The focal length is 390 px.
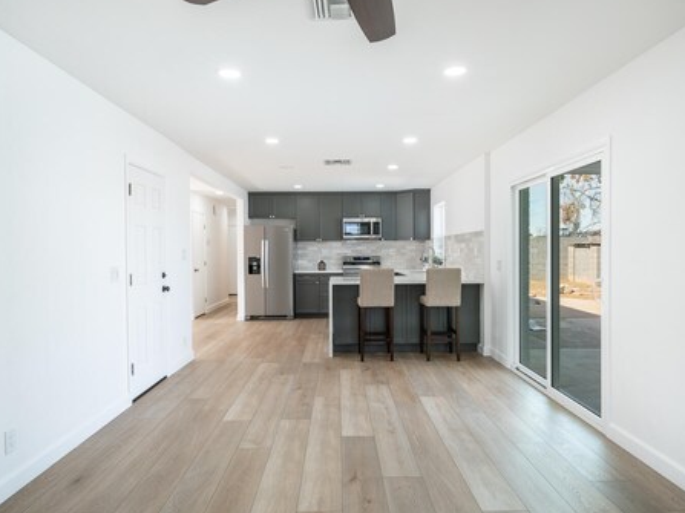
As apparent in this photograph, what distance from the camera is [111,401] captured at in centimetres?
304

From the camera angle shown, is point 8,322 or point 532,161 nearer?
point 8,322

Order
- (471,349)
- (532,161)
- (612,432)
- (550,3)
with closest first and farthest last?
(550,3), (612,432), (532,161), (471,349)

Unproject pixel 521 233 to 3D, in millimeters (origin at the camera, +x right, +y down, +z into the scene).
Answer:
(1848, -241, 4009)

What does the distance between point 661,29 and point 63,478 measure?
4.06m

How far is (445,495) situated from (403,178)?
497cm

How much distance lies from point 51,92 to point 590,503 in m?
3.77

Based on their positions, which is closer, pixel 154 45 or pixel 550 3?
pixel 550 3

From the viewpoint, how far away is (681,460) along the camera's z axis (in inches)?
80.8

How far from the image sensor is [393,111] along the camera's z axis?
3.21 m

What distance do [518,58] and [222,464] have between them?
300 centimetres

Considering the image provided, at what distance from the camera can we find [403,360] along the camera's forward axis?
179 inches

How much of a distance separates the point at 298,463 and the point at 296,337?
3.47m

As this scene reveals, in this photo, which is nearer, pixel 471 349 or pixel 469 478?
pixel 469 478

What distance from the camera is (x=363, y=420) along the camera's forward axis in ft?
9.66

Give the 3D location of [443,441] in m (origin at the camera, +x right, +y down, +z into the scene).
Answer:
(0.67, 1.22, 2.59)

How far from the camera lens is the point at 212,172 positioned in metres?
5.43

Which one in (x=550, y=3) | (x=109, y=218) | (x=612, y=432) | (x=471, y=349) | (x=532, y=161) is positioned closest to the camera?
(x=550, y=3)

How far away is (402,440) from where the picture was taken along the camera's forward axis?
2.62 meters

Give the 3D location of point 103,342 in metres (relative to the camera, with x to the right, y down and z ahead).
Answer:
(-1.77, 0.63, 2.95)

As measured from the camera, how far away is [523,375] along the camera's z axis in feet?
12.7

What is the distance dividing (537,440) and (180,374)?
3.35 meters

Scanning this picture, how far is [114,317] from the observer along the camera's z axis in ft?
10.1
